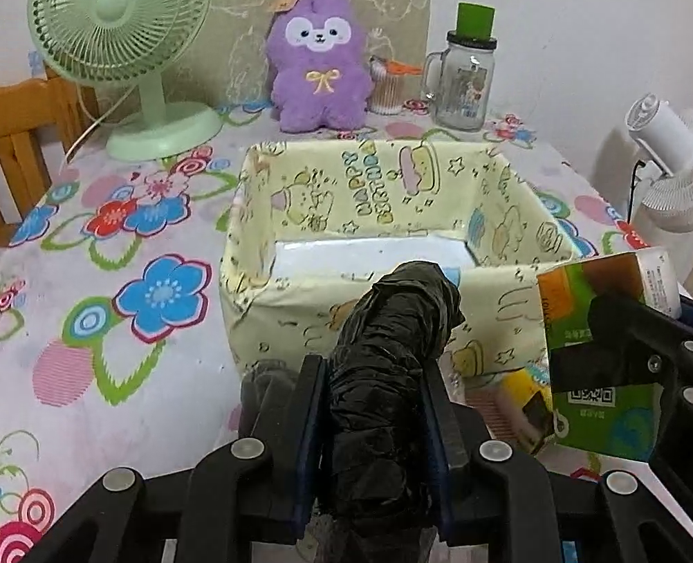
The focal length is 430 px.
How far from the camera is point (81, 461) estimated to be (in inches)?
8.40

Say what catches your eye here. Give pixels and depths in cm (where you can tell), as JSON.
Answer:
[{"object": "purple plush", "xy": [317, 70], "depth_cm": 51.1}, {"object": "green fan", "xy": [124, 18], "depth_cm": 33.6}, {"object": "glass jar", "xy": [463, 80]}]

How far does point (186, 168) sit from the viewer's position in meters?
0.476

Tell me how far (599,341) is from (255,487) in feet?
0.404

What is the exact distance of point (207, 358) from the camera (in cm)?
28.0

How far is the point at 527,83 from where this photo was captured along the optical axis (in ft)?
2.219

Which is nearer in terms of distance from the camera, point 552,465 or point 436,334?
point 436,334

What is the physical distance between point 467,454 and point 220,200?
1.303 feet

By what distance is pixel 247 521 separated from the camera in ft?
0.223

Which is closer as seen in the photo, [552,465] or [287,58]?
[552,465]

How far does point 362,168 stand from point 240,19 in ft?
1.407

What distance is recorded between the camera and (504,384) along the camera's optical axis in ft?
0.806

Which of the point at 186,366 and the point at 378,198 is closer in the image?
the point at 186,366

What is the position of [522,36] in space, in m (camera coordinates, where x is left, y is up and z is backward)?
(-0.308, 0.430, -0.613)

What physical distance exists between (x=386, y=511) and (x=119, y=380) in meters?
0.243

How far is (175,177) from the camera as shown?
0.460m

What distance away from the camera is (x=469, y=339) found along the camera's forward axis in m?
0.236

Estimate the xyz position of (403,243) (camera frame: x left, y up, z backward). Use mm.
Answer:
(-48, 32, -357)
